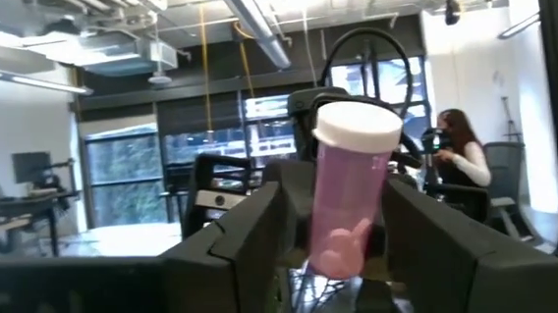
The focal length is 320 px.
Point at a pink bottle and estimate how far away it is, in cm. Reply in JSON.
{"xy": [358, 130], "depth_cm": 9.6}
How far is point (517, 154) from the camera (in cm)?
237.2
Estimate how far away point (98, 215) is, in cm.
492.6
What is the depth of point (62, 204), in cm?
369.2
